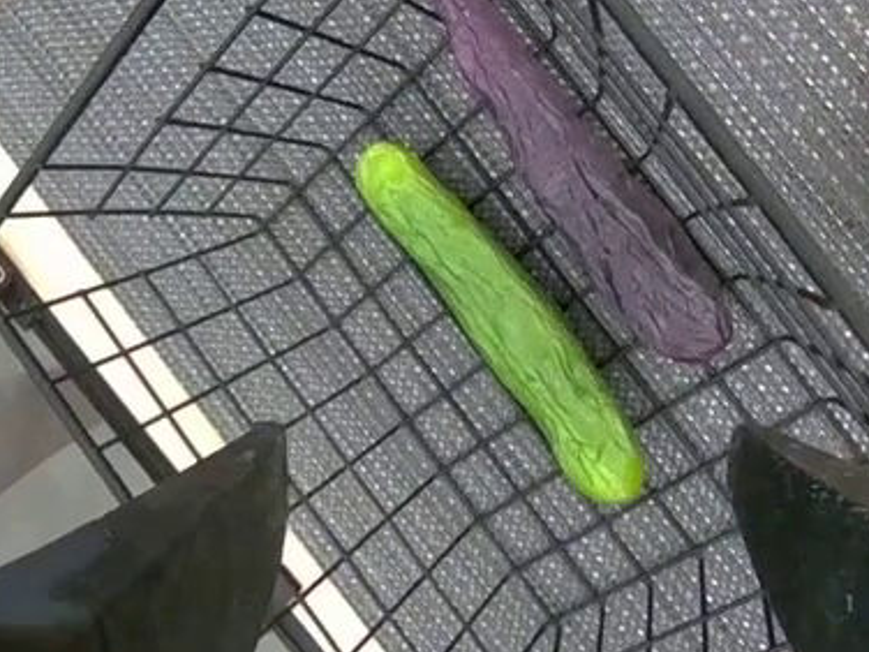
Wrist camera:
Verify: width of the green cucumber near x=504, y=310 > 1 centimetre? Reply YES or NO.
YES
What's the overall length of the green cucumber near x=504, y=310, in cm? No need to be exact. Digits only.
17
